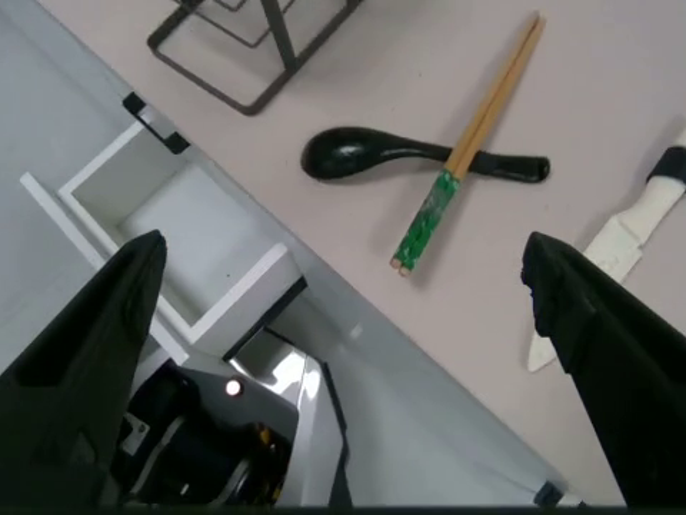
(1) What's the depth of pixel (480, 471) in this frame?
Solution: Around 0.953 m
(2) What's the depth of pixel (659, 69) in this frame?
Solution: Around 0.346 m
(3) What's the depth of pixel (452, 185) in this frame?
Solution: Around 0.295 m
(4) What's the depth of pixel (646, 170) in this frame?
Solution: Around 0.323 m
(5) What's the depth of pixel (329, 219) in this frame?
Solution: Around 0.326 m
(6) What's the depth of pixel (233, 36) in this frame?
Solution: Around 0.370 m
